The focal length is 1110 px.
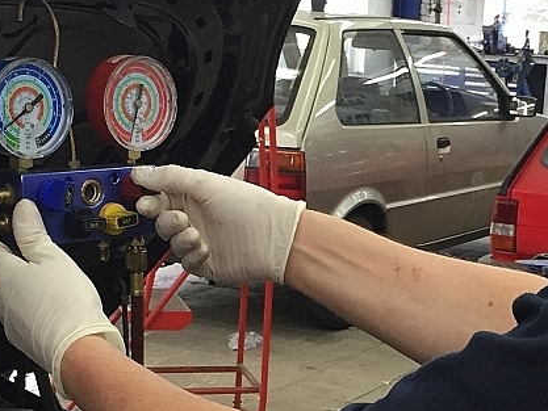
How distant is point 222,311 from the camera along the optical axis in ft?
17.7

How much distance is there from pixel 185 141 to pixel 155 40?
0.61 feet

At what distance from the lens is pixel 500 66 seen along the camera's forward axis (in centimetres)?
931

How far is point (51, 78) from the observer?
1510 millimetres

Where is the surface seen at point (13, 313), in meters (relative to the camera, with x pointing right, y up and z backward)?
(-0.34, -0.14, -1.47)

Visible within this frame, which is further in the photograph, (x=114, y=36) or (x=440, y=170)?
(x=440, y=170)

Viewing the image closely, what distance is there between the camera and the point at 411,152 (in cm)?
493

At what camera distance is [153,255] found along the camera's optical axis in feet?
5.89

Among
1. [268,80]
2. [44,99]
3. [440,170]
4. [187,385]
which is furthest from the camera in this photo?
[440,170]

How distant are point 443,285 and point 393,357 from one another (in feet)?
10.3

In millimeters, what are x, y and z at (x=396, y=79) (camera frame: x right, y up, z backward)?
(551, 569, -4991)

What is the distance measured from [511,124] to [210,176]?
419 centimetres

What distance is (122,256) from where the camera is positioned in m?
1.74

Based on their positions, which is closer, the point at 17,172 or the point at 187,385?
the point at 17,172

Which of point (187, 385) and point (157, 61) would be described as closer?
point (157, 61)

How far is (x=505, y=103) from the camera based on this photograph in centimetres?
558

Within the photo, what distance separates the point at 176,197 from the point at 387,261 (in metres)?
0.34

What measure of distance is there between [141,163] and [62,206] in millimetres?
220

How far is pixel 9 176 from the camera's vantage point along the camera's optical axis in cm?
154

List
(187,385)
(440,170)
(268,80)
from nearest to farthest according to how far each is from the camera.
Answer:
(268,80), (187,385), (440,170)

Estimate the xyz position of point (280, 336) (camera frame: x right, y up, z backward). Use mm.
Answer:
(30, -587, -4974)

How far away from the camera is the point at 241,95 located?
5.73ft

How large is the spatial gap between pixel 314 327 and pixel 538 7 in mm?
6448
